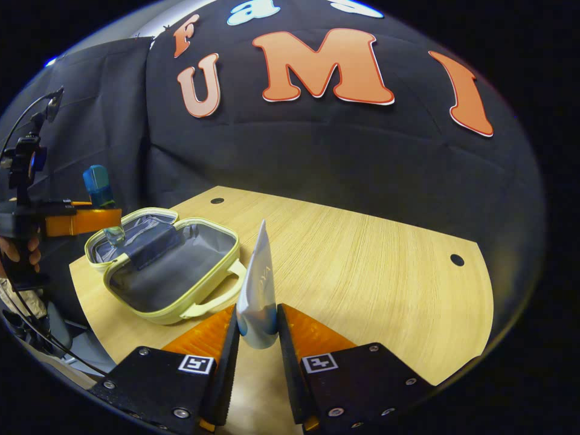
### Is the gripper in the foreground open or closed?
It is closed around a white item.

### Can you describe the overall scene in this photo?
A gripper in the foreground holds a white, tube-like item over a light wooden table. An open case with pale yellow trim and a grey interior sits on the left of the table, with another gripper device beyond it. Behind the table is a black backdrop decorated with large orange and blue letters.

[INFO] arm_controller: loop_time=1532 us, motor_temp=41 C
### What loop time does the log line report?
1532 us

### Which one's nearer, the spot at pixel (x=417, y=278) or the tube @ (x=258, y=290)?
the tube @ (x=258, y=290)

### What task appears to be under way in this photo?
Packing items into a case

### distance camera the spot at pixel (x=393, y=335)
about 9.8 inches

### camera to the spot at pixel (x=257, y=277) distance pls
about 4.7 inches

### distance camera the open suitcase @ (x=168, y=272)
about 14.2 inches

